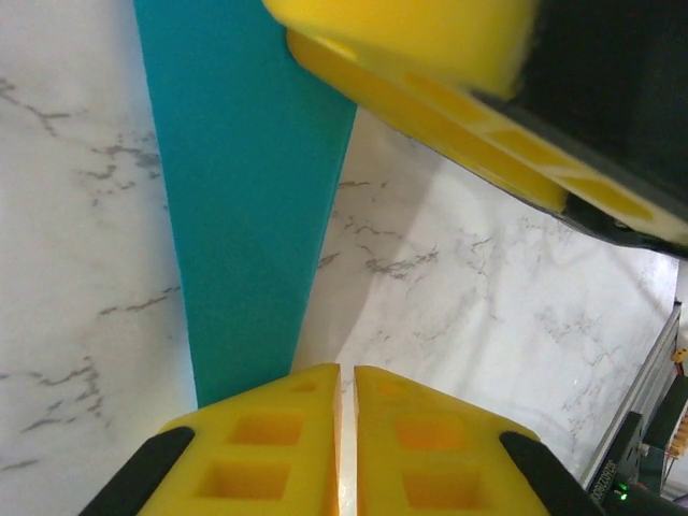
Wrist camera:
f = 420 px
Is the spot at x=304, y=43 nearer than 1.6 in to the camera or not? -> Nope.
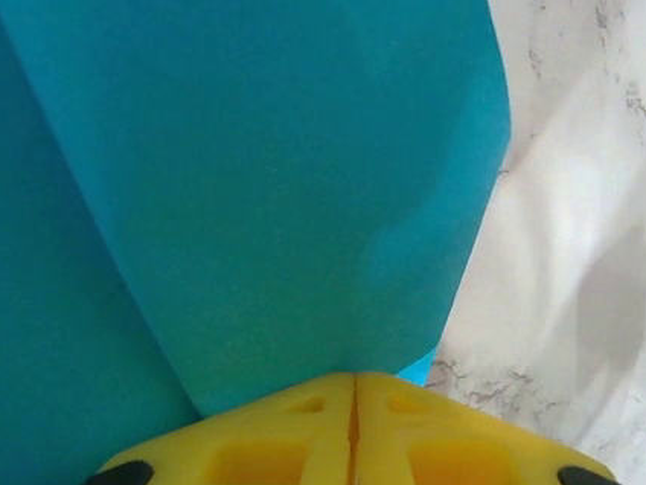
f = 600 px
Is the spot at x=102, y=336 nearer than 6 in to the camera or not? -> Yep.
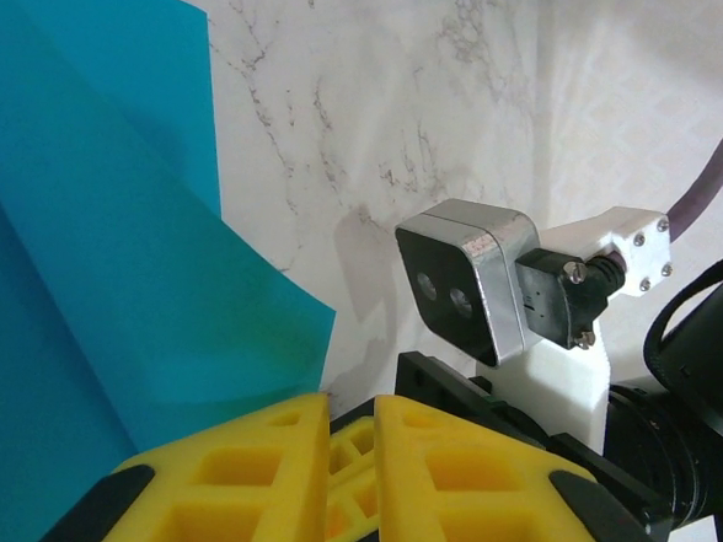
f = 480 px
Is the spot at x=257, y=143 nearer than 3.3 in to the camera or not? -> Nope.
